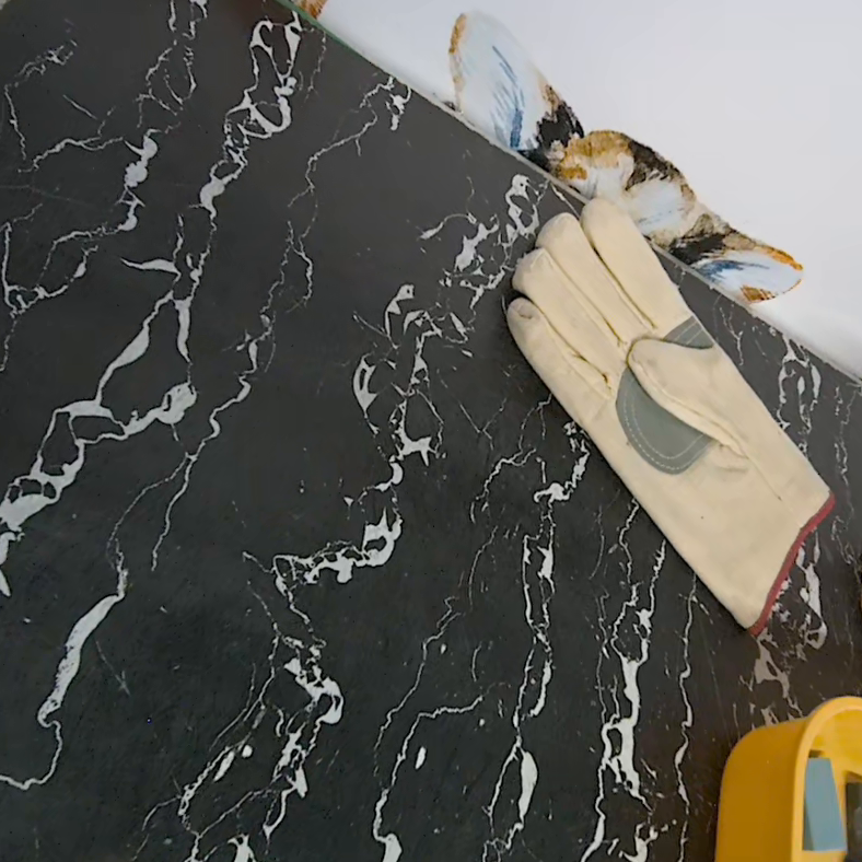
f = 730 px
To drag the blue eraser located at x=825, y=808 toward the middle of the image, which side of it do you hold, left or right?
=> left
Rotate the picture so its left edge becomes the top. Is the blue eraser now below or above the cream work glove?
=> below
If the photo were a map with north at the top, would the cream work glove be north of the blue eraser?
=> yes
